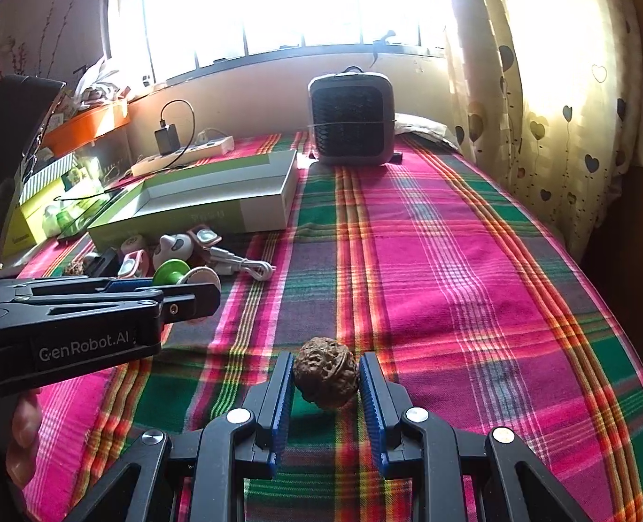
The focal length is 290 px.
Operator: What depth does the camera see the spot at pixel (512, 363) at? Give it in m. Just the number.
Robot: 0.127
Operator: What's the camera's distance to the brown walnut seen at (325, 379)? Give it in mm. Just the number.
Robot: 98
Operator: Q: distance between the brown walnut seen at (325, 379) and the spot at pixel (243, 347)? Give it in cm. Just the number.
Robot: 7.6
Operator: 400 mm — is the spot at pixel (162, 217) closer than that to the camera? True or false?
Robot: true
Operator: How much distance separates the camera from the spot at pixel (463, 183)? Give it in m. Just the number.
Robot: 0.334
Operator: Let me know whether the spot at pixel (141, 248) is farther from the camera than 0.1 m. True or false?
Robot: true
